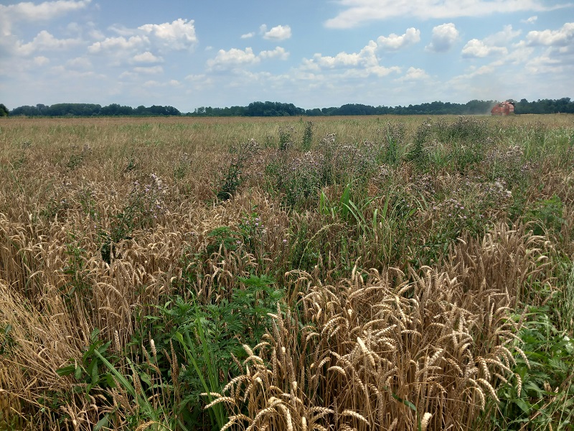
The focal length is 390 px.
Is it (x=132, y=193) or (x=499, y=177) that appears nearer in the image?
(x=132, y=193)

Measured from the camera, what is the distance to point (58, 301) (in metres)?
2.93

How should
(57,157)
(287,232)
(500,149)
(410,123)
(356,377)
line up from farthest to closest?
(410,123) → (57,157) → (500,149) → (287,232) → (356,377)

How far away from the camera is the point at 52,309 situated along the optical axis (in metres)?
2.94

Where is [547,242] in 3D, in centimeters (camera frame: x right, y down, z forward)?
(239, 25, 356)

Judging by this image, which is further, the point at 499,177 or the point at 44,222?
the point at 499,177

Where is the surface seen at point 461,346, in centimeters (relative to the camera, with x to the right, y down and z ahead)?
(92, 69, 203)

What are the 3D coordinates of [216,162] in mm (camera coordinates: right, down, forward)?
(-1547, -1154, 8477)

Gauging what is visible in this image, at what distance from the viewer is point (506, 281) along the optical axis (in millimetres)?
3059

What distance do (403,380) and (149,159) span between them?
828 cm

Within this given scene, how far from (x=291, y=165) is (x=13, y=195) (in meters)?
3.93

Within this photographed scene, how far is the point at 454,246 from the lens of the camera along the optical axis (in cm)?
368

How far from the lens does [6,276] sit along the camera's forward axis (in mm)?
3812

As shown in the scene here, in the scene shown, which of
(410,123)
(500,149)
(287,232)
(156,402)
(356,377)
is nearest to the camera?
(356,377)

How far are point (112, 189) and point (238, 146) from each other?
6.00 metres

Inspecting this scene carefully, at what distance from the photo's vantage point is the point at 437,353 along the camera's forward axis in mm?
1700

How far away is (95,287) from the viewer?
301 centimetres

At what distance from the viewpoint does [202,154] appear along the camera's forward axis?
966 centimetres

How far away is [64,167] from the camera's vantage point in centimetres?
829

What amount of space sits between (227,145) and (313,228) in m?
8.48

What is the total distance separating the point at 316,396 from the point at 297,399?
0.60 metres

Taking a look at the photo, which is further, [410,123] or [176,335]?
[410,123]

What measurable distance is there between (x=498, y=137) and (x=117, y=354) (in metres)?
10.8
